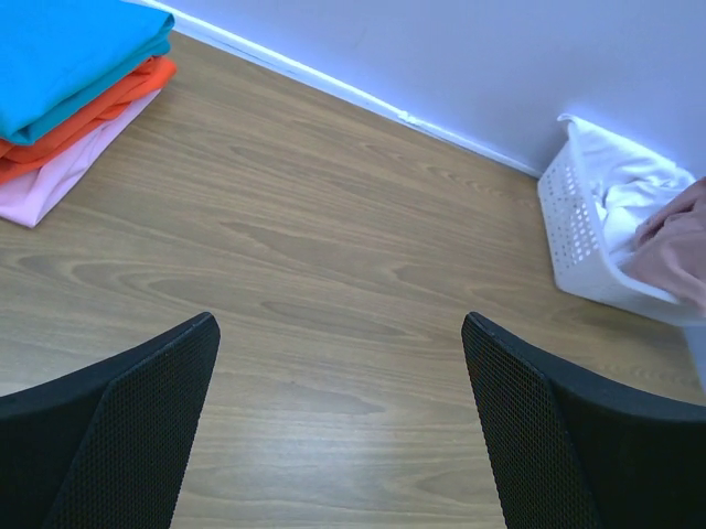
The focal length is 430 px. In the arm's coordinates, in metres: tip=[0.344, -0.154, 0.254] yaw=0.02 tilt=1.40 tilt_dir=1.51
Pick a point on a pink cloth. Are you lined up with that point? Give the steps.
Pink cloth: pixel (30, 195)
Where the gripper would land if it went straight down: (210, 426)
Offset right in the picture ≈ -0.164 m
Offset up in the picture ≈ 0.154 m
Picture right, in the arm's axes = (cos(yaw), sin(yaw)) = (cos(0.02), sin(0.02)) = (1.000, 0.020)
Picture up, in the arm's axes = (-sin(yaw), cos(yaw)) = (-0.020, 1.000)
Move = offset right · picture right + offset up · picture up = -0.164 · (1.000, 0.020) + 0.154 · (-0.020, 1.000) = (-0.167, 0.151) m
Goal = tip + move = (0.344, -0.154) + (-0.167, 0.151) = (0.177, -0.003) m
Distance to move = √((-0.167)² + 0.151²) = 0.225 m
Lined up (within 0.02 m)? 0.225 ≥ 0.02, so no
